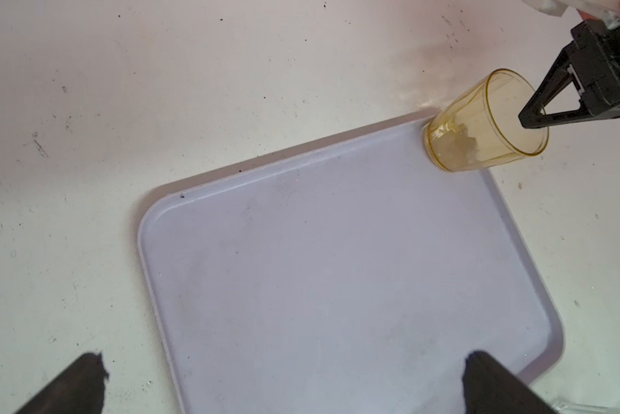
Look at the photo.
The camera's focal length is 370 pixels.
Prompt: Whether the pale dimpled tumbler at (477, 135) is to the gripper's right.
Response: Yes.

Prompt: how far in front of the tool tip is the pale dimpled tumbler at (477, 135), along the approach
Response: 0.257 m in the pointing direction.

